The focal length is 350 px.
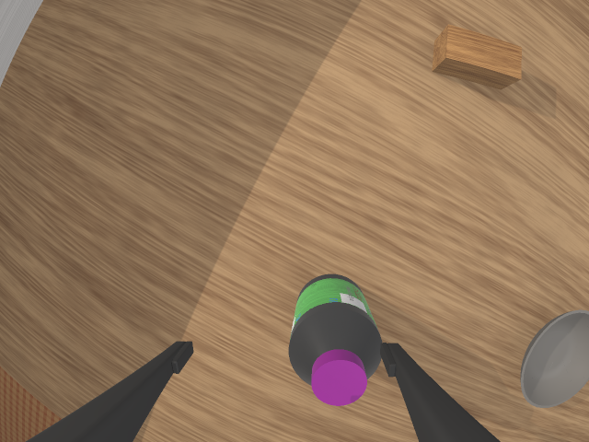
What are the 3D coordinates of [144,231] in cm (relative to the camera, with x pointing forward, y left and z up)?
(30.5, 13.9, -1.0)

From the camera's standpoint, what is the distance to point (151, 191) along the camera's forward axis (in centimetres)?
30.1

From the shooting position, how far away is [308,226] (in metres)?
0.294

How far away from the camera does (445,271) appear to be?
0.950 feet

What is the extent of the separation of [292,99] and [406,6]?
0.140m

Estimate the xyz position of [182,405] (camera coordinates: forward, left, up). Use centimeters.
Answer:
(32.1, 12.0, -19.0)

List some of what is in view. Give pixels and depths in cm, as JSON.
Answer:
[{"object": "bowl", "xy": [561, 358], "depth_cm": 28.5}, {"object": "bottle", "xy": [334, 340], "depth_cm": 19.2}, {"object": "block", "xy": [477, 58], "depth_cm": 23.4}]

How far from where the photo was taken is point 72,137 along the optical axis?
0.991ft

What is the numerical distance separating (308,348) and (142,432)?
28.3 centimetres

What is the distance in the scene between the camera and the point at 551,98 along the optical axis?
0.872 feet

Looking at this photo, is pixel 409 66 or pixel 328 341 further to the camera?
pixel 409 66

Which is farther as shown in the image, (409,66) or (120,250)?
(120,250)

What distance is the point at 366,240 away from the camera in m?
0.292

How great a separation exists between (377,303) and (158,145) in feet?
0.786

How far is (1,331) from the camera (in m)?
0.334

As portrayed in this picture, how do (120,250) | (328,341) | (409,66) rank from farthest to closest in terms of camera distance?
(120,250) > (409,66) > (328,341)

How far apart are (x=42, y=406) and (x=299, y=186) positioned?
1804mm

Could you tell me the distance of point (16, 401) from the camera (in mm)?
1255
